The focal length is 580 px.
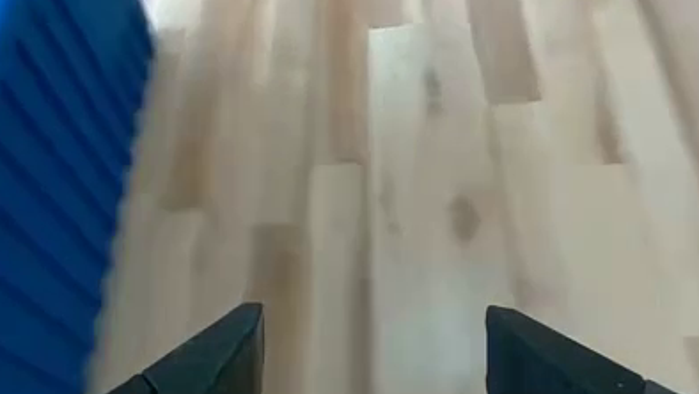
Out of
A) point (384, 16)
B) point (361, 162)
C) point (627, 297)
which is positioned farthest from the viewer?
point (384, 16)

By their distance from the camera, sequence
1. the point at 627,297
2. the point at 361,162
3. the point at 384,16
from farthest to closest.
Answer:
the point at 384,16
the point at 361,162
the point at 627,297

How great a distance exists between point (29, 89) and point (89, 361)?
17.7 cm

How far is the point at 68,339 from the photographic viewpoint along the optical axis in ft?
1.14

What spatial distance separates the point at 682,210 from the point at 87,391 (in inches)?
16.01

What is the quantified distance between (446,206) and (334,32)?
0.21 meters

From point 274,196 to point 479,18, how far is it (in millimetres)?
238

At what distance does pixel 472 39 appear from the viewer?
492mm

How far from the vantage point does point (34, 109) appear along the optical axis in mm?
325

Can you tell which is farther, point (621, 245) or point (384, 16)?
point (384, 16)

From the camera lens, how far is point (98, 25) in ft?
1.38

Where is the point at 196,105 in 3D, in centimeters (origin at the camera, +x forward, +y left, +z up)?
(49.7, 13.3, 7.8)

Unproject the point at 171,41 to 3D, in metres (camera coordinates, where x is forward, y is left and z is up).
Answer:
(0.549, 0.170, 0.147)

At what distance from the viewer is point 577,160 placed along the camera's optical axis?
0.41 meters

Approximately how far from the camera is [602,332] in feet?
1.12

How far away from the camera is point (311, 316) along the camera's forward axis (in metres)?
0.37

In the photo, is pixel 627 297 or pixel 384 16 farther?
pixel 384 16

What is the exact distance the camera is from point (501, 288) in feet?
1.20

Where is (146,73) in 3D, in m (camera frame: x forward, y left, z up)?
(0.518, 0.183, 0.111)

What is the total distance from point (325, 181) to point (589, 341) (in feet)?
0.69

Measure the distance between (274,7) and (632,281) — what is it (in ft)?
1.28

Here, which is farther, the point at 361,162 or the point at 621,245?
the point at 361,162

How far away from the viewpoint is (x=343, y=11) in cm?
53.7
